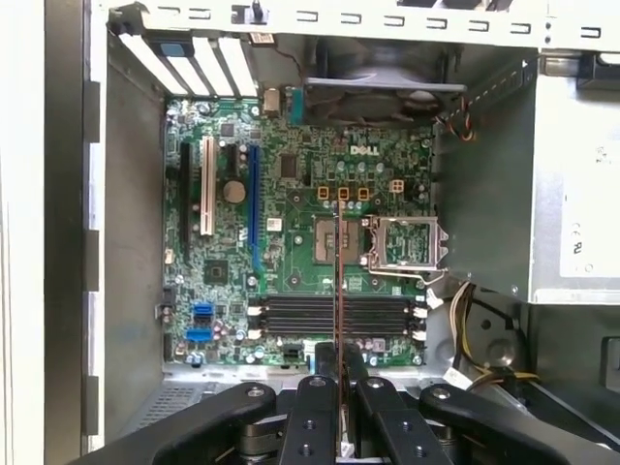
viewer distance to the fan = 209 mm
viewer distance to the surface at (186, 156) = 338 mm
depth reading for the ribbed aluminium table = No ribbed aluminium table in view
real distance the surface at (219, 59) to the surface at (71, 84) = 103 mm
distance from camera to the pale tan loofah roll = Not in view
